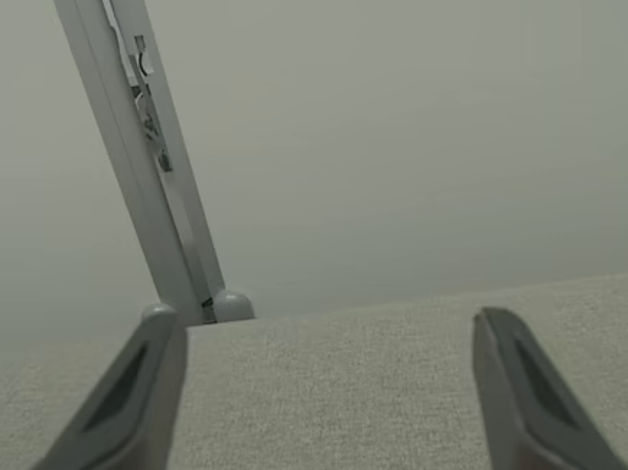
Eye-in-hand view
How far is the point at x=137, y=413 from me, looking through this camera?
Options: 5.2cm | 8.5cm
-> 8.5cm
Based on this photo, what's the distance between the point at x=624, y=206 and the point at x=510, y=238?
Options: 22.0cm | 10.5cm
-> 10.5cm
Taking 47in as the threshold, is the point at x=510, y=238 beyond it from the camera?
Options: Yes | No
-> No
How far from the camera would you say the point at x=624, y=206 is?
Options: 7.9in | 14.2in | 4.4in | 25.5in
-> 25.5in
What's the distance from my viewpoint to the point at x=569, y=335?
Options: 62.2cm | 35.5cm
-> 35.5cm
